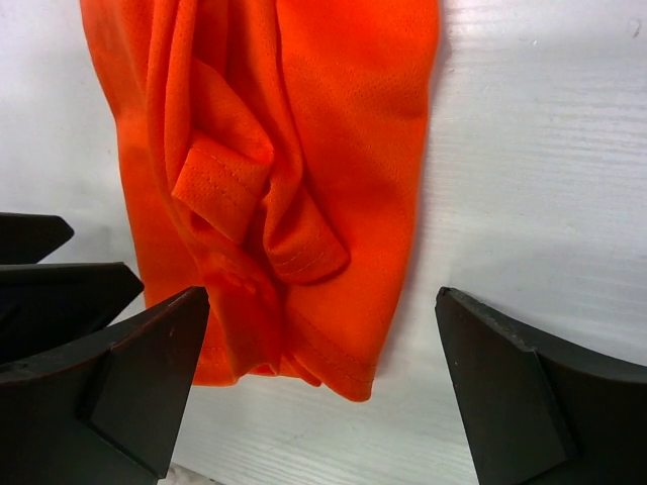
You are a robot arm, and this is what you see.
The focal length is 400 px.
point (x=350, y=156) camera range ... 13.9 cm
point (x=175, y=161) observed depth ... 13.3 cm
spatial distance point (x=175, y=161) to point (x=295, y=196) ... 4.3 cm
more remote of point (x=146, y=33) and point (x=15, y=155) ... point (x=15, y=155)
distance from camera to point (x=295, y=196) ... 14.7 cm
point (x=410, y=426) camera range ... 16.4 cm
